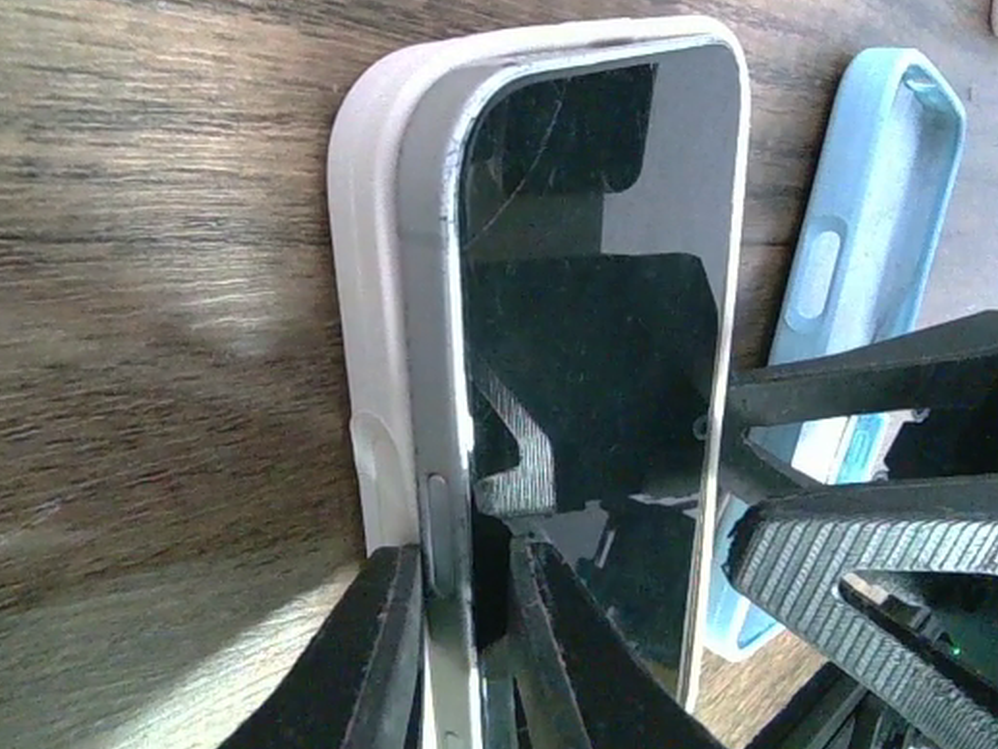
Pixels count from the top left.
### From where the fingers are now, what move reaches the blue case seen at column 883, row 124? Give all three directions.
3.6 in right; 1.6 in up; 3.7 in forward

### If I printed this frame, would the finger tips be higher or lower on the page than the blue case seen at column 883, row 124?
lower

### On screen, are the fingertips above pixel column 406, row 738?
yes

